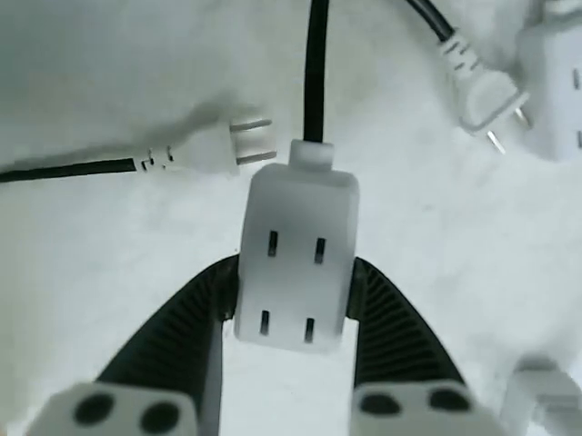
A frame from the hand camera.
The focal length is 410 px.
What's the z-distance of the loose plug at pixel (214,150) from the camera (mm)? No need to be exact. Reply in plain English.
Answer: Roughly 168 mm.
Is the separation between the outlet socket at pixel (296,236) and the camera under 80 mm? (Y/N)
Answer: N
How far is the spot at pixel (28,372) from me, looking through this camera (mm)? No need to be exact. Reply in plain English.
Answer: Roughly 197 mm from the viewpoint.
Give me the depth of the spot at pixel (152,166). [mm] No need to be exact. Reply in plain English.
Answer: Around 168 mm.
camera to the spot at pixel (458,302) distance pls
[mm] No need to be exact. Reply in plain English.
Answer: I'd estimate 210 mm.
Say the depth of the spot at pixel (137,165). [mm] No need to be exact. Reply in plain English.
Answer: The camera is 168 mm from the spot at pixel (137,165).
The spot at pixel (21,123) is how far from the camera (mm)? No need to be exact. Reply in plain English.
Answer: Looks like 157 mm.
